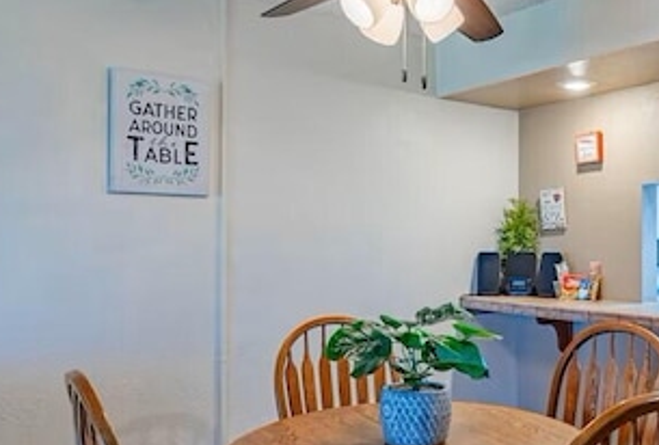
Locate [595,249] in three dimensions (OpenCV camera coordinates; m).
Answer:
(1.27, 0.13, 3.32)

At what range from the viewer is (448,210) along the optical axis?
3.53 m

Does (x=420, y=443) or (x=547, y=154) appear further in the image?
(x=547, y=154)

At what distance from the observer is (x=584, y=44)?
8.89 feet

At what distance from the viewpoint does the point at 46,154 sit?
2.69 m

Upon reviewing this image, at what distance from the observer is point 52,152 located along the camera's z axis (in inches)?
106

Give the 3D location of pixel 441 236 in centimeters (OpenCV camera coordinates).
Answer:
(55, 7, 351)

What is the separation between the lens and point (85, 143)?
2.75 meters

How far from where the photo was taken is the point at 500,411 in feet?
7.11

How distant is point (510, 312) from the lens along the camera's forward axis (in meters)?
3.25

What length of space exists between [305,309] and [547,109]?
1.60 m

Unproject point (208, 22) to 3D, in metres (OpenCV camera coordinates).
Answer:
(-0.45, -0.77, 2.99)

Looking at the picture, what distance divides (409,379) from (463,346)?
21 centimetres

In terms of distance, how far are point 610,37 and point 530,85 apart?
60cm

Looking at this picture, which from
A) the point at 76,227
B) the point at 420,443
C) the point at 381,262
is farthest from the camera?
the point at 381,262

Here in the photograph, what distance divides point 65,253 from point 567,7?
206cm

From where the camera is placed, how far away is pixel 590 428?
1.09m

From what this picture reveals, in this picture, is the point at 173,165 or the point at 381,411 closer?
the point at 381,411

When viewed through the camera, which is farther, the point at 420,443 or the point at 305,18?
the point at 305,18

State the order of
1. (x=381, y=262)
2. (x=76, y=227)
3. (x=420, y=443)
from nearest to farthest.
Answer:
1. (x=420, y=443)
2. (x=76, y=227)
3. (x=381, y=262)

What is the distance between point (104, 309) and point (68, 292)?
0.14 meters

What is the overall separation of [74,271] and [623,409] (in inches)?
82.2

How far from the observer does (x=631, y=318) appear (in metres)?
2.55
